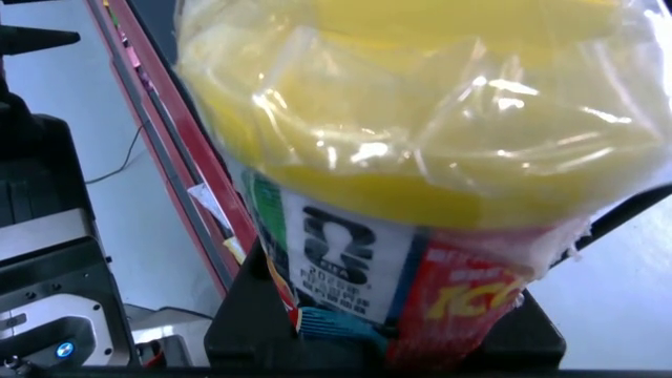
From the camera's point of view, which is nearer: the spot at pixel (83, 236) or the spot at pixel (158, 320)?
spot at pixel (83, 236)
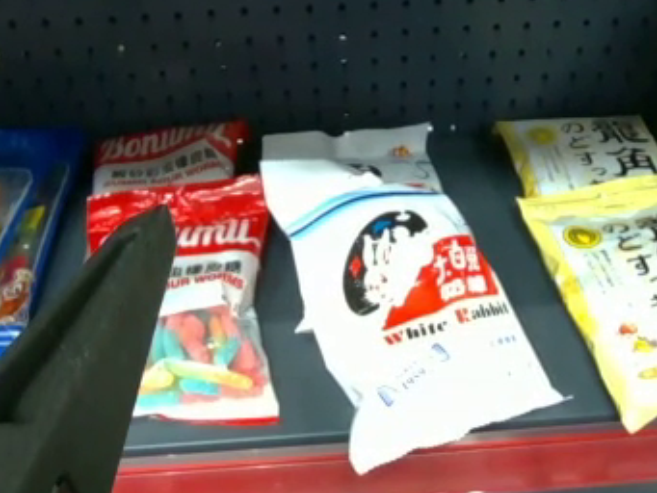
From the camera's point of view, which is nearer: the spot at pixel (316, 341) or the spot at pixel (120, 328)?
spot at pixel (120, 328)
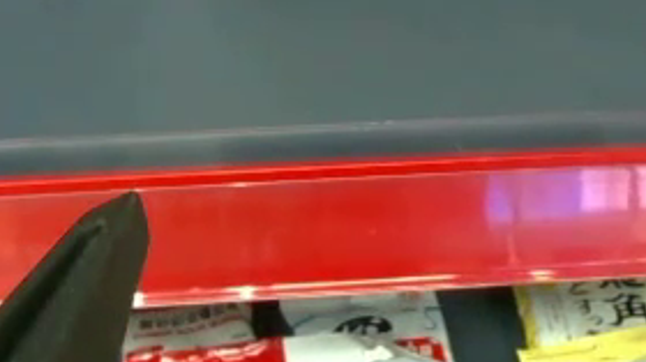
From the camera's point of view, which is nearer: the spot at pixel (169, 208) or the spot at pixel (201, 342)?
spot at pixel (169, 208)
